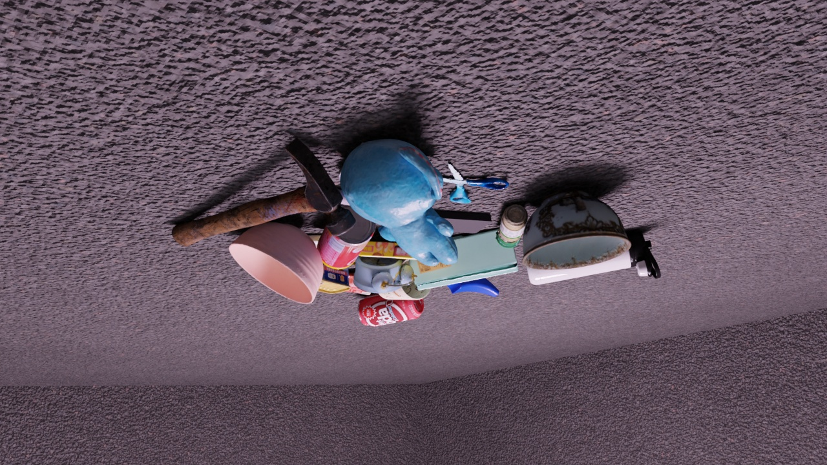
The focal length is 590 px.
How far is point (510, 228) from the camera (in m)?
0.934
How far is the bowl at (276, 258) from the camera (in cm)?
90.0
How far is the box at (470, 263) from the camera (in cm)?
105.4
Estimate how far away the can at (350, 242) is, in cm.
89.2
